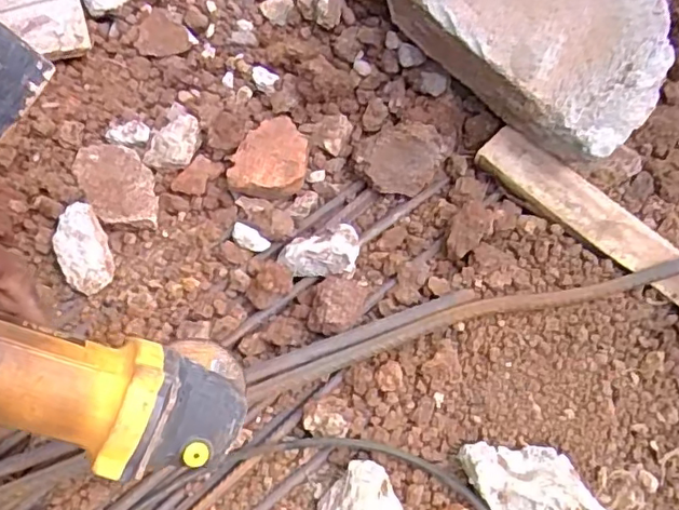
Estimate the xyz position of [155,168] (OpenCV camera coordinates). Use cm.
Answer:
(-19.3, -9.1, 63.0)

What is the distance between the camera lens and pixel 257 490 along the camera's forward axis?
50.8 cm

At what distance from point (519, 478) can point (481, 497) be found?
0.113 feet

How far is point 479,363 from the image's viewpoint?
0.545 m

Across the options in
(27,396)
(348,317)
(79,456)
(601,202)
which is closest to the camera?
(27,396)

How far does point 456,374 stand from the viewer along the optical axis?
540 millimetres

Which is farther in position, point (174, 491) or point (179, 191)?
point (179, 191)

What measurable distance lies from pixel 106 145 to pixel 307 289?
265mm

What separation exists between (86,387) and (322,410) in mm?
248

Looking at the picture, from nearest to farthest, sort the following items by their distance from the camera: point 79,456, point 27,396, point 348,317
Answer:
point 27,396, point 79,456, point 348,317

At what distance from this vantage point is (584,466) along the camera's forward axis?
20.41 inches

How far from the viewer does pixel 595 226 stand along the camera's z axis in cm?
60.2

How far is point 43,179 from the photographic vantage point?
0.601 m

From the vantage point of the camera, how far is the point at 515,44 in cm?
55.5

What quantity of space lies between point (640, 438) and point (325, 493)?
275 mm

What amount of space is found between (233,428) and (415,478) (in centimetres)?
20.3

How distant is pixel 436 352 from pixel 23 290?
1.136ft

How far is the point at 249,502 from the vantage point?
506 millimetres

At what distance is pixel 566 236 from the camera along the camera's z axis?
60.8 cm

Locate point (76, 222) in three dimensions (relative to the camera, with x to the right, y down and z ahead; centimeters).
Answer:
(-25.4, -3.2, 57.6)

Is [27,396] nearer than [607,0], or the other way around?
[27,396]

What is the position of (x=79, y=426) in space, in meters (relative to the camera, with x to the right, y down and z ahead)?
(-0.135, 0.089, 0.310)

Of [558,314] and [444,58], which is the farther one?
[444,58]
